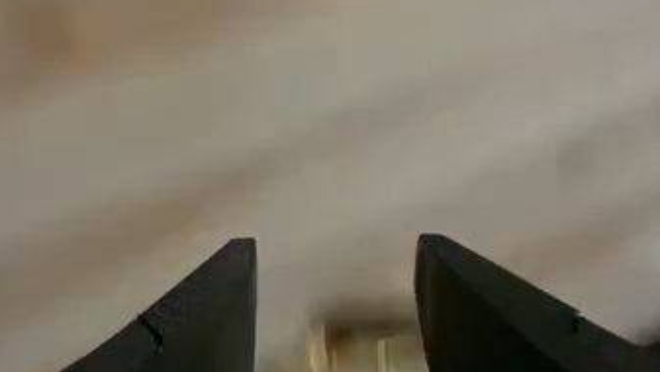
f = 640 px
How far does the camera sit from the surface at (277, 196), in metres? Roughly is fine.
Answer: Close to 0.24 m.
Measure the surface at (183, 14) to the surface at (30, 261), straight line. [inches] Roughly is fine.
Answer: The distance is about 4 in.
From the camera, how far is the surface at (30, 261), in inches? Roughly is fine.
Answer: Around 8 in.
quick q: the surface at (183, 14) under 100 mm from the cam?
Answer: No.
